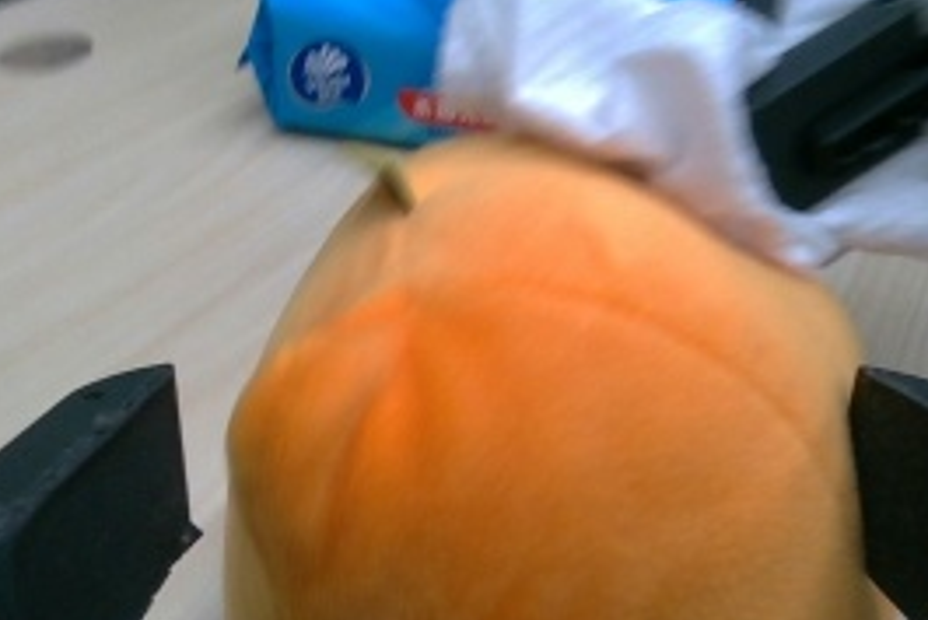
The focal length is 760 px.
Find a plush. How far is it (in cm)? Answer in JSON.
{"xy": [541, 509], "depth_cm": 8.5}
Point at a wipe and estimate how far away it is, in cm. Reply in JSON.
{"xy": [611, 75], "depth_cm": 10.4}
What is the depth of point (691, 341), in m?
0.093
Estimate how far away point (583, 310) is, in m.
0.093
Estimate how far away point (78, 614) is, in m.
0.071
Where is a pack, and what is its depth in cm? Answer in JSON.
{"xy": [344, 50], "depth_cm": 30.9}
